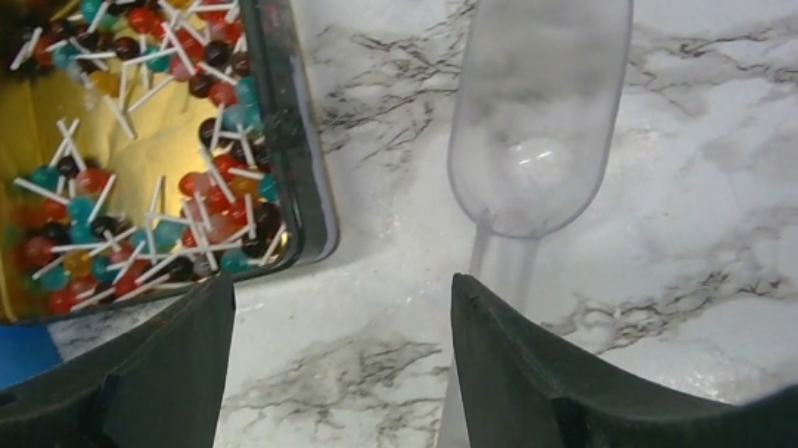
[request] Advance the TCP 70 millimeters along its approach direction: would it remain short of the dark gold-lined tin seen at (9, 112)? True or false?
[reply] true
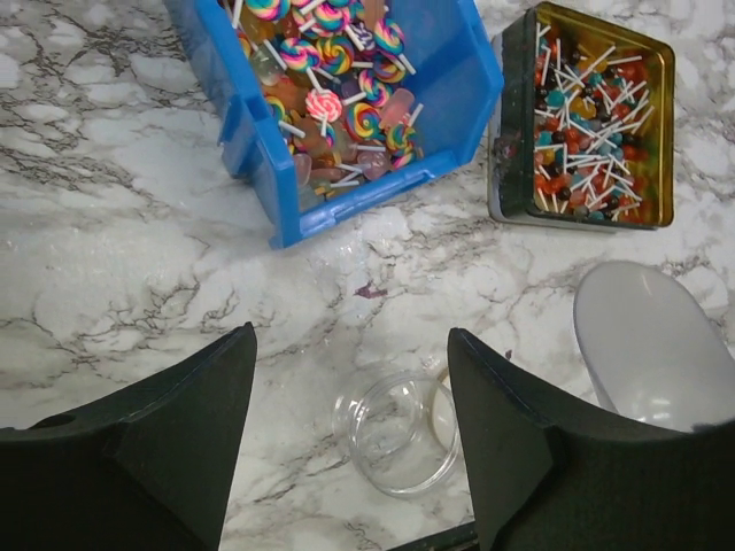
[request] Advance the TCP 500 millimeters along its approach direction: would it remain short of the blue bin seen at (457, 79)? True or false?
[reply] false
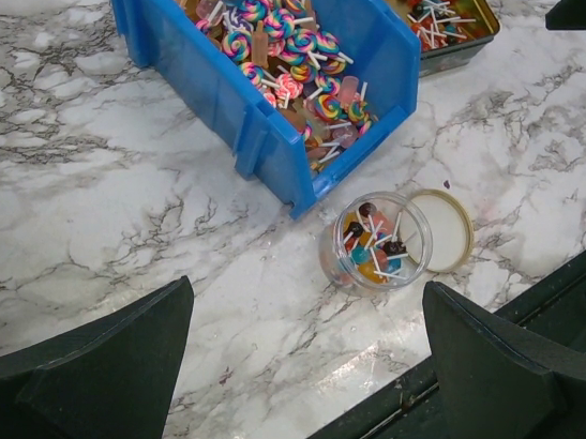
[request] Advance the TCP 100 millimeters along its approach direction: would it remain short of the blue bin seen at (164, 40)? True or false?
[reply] true
